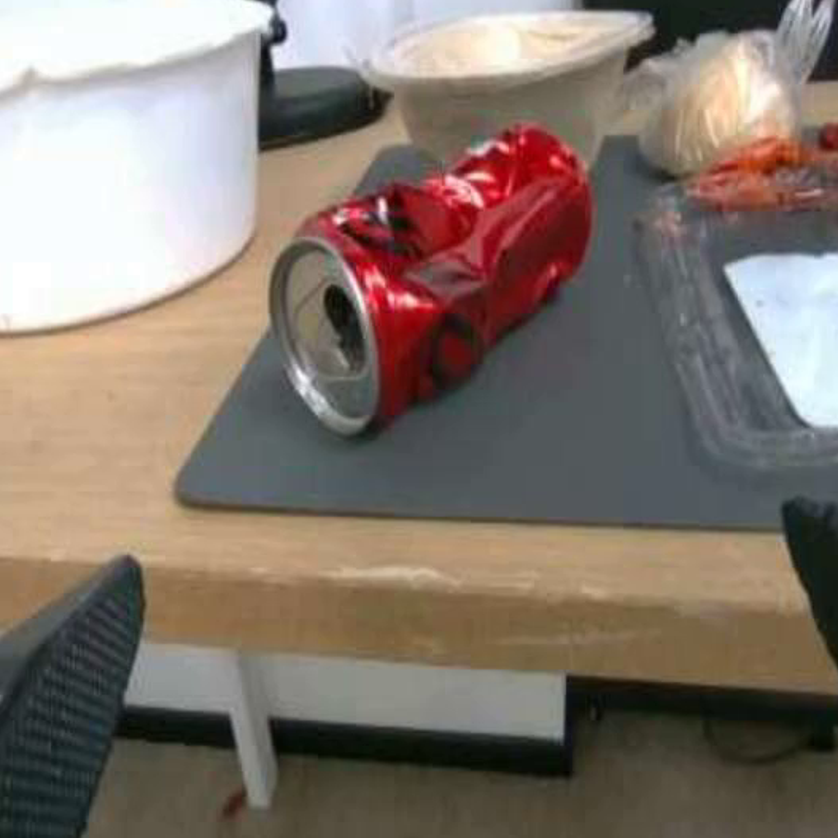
The longest visible dimension of the crushed red can is 14.1 centimeters.
The estimated depth of the crushed red can from the camera is 27.5 centimeters.
